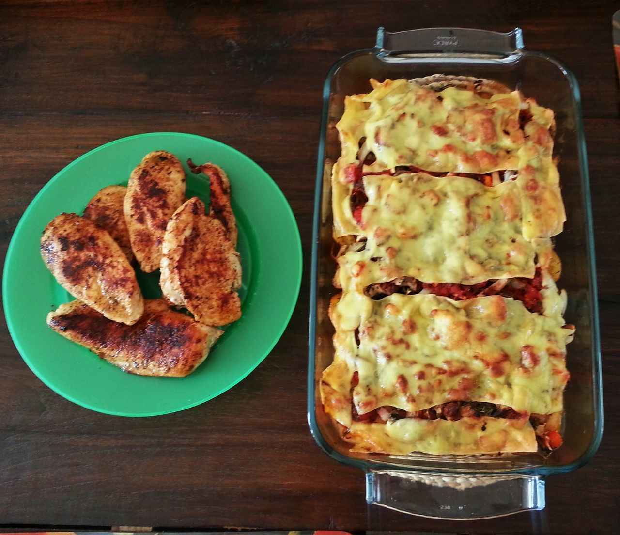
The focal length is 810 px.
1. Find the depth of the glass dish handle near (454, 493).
Approximately 24.8 in.
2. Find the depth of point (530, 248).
Approximately 25.0 in.
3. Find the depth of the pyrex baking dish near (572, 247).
Approximately 26.3 in.
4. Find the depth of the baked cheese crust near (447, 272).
Approximately 24.7 in.
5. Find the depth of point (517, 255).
Approximately 24.9 in.
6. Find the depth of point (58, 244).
Approximately 26.7 in.
